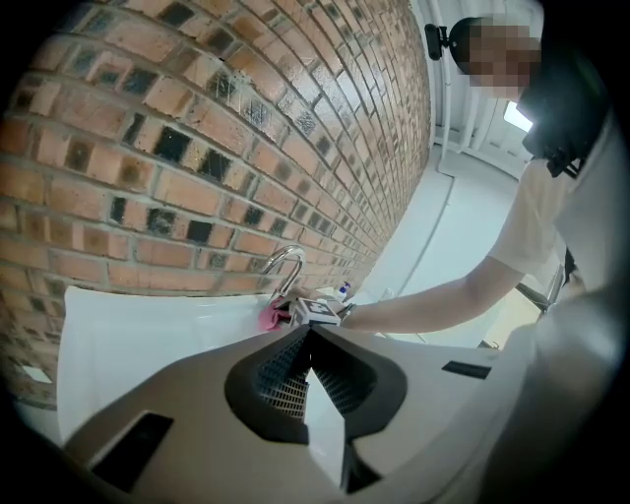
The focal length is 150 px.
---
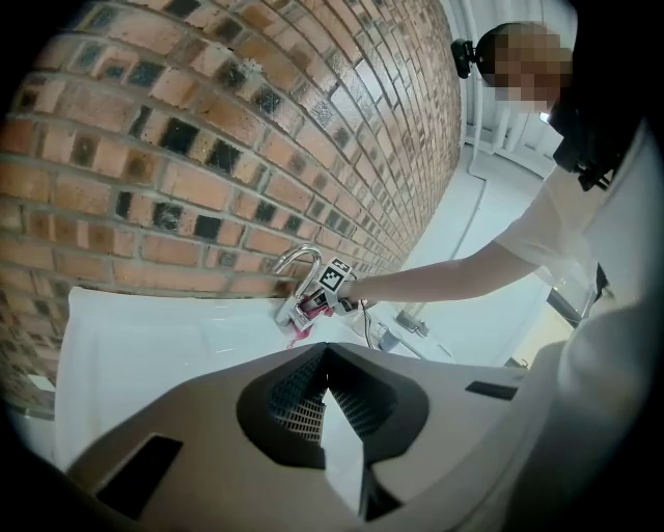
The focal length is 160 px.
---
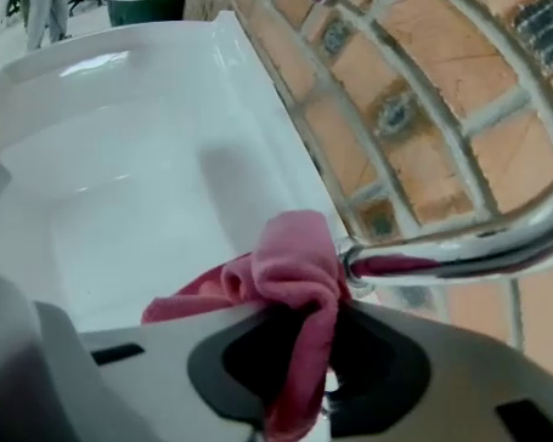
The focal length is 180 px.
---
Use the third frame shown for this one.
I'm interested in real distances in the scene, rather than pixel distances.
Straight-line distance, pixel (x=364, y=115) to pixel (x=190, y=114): 0.238 m.
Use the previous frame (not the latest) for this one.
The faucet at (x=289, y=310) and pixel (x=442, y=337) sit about 1.601 m from each other.
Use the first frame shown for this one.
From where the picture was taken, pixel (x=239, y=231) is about 0.307 m away.
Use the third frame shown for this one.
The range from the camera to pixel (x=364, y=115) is 0.130 m.
